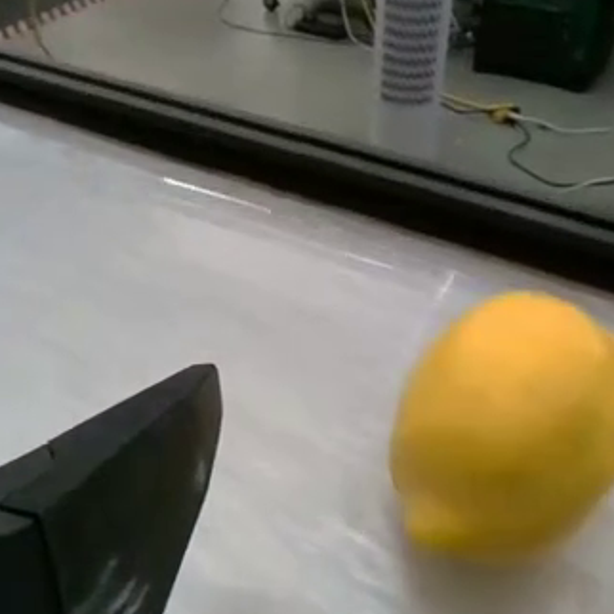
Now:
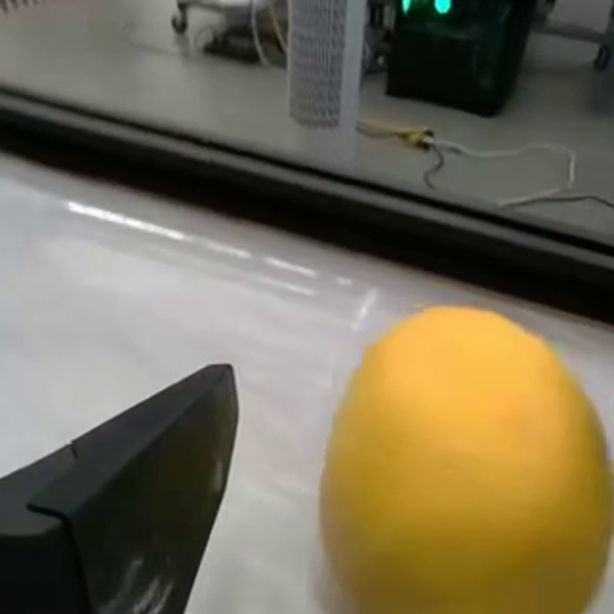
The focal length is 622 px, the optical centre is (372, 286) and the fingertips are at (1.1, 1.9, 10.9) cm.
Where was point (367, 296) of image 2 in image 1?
[446, 278]
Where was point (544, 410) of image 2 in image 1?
[585, 396]
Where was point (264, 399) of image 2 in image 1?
[351, 365]
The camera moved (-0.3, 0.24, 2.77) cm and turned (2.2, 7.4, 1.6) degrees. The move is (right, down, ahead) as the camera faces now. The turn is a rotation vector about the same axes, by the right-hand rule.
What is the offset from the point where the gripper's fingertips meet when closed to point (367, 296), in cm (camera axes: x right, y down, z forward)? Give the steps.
Match in image 1: (446, 278)
Lens distortion: small
Corrected for the turn = (446, 278) rotated by (-2.2, -7.4, -1.6) degrees = (365, 301)
Parallax in y = 301 − 296 = 5 px, too small to triangulate
Estimated depth ≈ 19.7 cm
Right of the camera = (x − centre x) × depth / focal length = (367 − 372) × 19.7 / 622 = -0.2 cm
Down from the camera = (y − centre y) × depth / focal length = (296 − 286) × 19.7 / 622 = 0.3 cm
From the fingertips = (right, down, depth) − fingertips = (-0.2, 0.3, 19.7) − (1.1, 1.9, 10.9) = (-1.3, -1.6, 8.8) cm
Is that point where the fingertips would close? no
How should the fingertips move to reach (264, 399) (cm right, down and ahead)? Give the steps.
Match in image 1: (351, 365)
Lens distortion: small
Corrected for the turn = (351, 365) rotated by (-2.2, -7.4, -1.6) degrees = (272, 392)
Parallax in x = 272 − 264 = 8 px, too small to triangulate
Estimated depth ≈ 16.0 cm
Right of the camera = (x − centre x) × depth / focal length = (264 − 372) × 16.0 / 622 = -2.8 cm
Down from the camera = (y − centre y) × depth / focal length = (399 − 286) × 16.0 / 622 = 2.9 cm
From the fingertips = (right, down, depth) − fingertips = (-2.8, 2.9, 16.0) − (1.1, 1.9, 10.9) = (-3.9, 1.0, 5.1) cm
Is that point where the fingertips would close? no
